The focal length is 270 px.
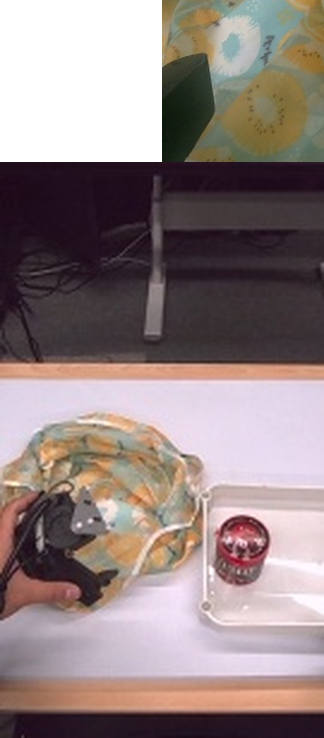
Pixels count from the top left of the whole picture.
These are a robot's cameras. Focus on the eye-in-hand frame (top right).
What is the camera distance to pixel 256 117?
0.143 meters

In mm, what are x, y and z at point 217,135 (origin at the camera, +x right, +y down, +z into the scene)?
(-12, 27, 140)

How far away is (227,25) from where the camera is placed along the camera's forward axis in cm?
20.6

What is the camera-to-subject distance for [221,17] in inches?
8.21

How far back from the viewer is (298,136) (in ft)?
0.473

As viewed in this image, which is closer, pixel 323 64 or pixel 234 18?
pixel 323 64

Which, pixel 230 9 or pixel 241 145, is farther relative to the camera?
pixel 230 9

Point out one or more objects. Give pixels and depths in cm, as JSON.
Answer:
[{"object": "cloth", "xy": [297, 67], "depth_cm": 15.0}]

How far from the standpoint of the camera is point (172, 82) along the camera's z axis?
82mm

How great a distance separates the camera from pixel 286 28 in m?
0.182

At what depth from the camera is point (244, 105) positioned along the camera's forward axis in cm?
14.4

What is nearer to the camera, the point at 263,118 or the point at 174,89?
the point at 174,89

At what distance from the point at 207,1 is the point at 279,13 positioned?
5.7cm

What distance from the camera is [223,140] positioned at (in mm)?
139

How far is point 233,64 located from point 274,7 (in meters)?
0.050

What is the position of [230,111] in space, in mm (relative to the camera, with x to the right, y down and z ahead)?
(-5, 16, 144)

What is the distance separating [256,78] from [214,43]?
6.6 centimetres

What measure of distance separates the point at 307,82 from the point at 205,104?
7.1cm
